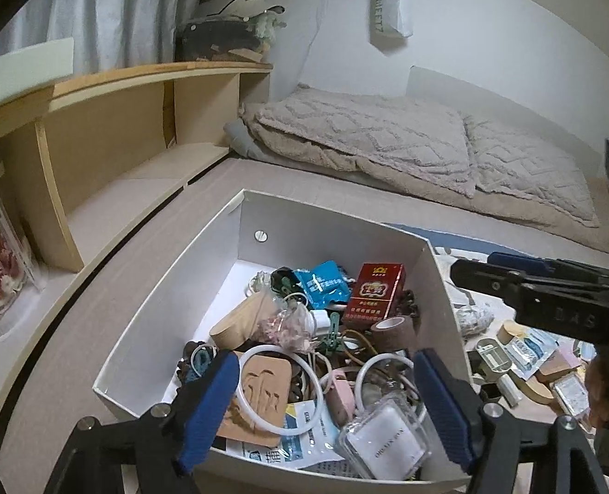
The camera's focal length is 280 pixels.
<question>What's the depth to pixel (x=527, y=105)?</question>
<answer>The z-distance from the camera to pixel (x=527, y=105) is 87.0 cm.</answer>
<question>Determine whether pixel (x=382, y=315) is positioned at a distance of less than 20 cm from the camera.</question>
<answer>No</answer>
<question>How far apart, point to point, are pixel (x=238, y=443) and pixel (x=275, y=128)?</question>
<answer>The Euclidean distance from pixel (x=238, y=443) to pixel (x=275, y=128) measures 80.0 cm.</answer>
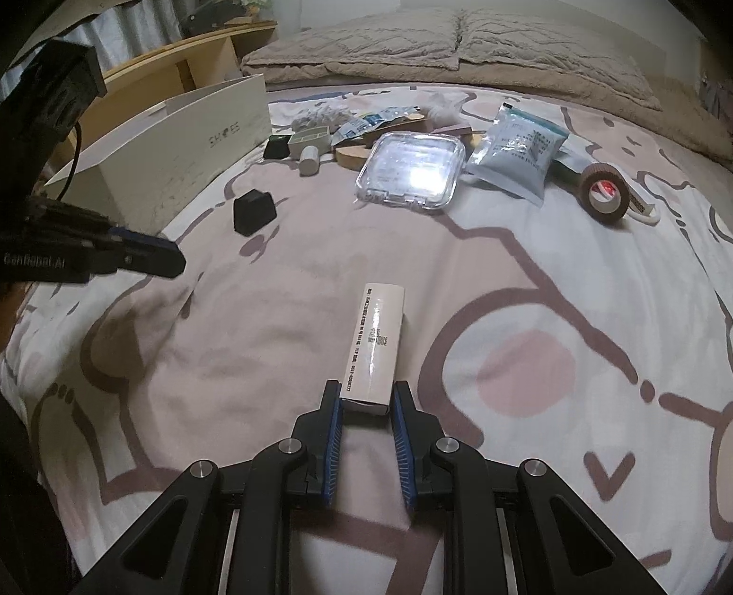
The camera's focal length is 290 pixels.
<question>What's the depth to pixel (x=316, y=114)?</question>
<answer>The z-distance from the camera to pixel (x=316, y=114) is 33.1 cm.</answer>
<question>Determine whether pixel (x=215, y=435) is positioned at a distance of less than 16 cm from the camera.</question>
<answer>Yes</answer>
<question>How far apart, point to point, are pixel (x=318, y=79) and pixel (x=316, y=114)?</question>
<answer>The Euclidean distance from pixel (x=318, y=79) to pixel (x=316, y=114) measures 58.9 cm.</answer>
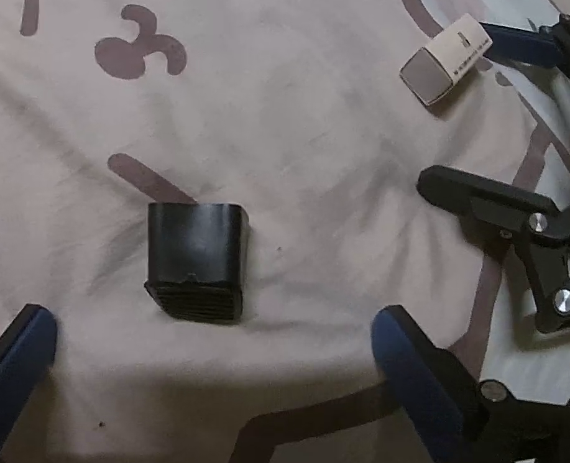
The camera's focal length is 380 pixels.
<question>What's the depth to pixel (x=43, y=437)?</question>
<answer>The z-distance from the camera to pixel (x=43, y=437) is 8.3 cm.</answer>
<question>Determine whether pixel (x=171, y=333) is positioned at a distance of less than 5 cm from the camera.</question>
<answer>No</answer>
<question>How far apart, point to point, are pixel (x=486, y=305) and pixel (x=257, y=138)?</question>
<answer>The Euclidean distance from pixel (x=486, y=305) to pixel (x=257, y=138) measures 10.2 cm.</answer>
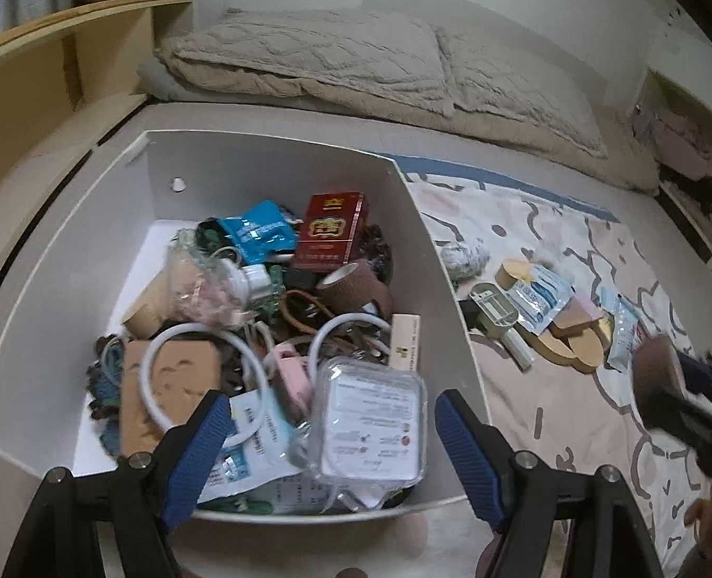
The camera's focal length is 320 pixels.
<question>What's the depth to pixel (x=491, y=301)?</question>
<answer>The z-distance from the camera to pixel (x=491, y=301) is 34.1 cm.</answer>
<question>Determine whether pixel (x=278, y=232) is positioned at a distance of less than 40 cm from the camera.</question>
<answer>Yes</answer>
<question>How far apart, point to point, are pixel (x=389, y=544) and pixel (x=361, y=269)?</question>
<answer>The Euclidean distance from pixel (x=389, y=544) to pixel (x=361, y=269) measures 20.5 cm.</answer>
